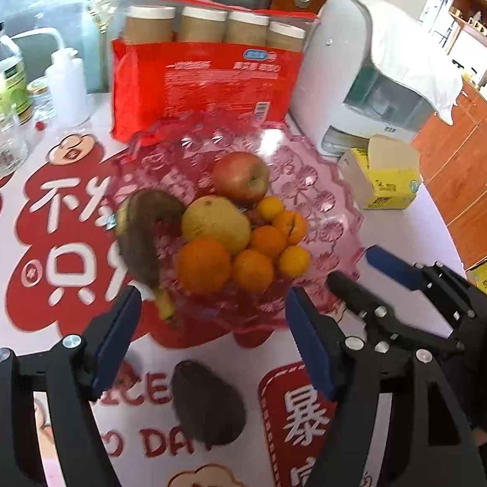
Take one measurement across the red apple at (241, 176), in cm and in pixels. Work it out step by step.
Actual span ≈ 6.7 cm
Edge pixels: (215, 164), (268, 190)
Span in pixels = √((268 − 215)² + (190 − 164)²) = 59 px
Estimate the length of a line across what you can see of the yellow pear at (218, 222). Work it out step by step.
Actual span ≈ 6.3 cm
Edge pixels: (184, 211), (250, 234)
Span in pixels = √((250 − 184)² + (234 − 211)²) = 70 px
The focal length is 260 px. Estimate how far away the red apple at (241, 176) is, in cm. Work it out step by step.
Depth = focal length × actual span ÷ span in pixels = 260 × 6.7 ÷ 59 = 29.5 cm
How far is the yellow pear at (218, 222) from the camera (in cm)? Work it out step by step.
Depth = focal length × actual span ÷ span in pixels = 260 × 6.3 ÷ 70 = 23.4 cm
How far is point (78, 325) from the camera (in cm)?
21.7
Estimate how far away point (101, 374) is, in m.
0.066
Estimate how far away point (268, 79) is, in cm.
32.4
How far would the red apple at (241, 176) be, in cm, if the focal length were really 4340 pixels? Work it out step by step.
Depth = focal length × actual span ÷ span in pixels = 4340 × 6.7 ÷ 59 = 492.8 cm
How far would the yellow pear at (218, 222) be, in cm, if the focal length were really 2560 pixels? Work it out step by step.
Depth = focal length × actual span ÷ span in pixels = 2560 × 6.3 ÷ 70 = 230.4 cm
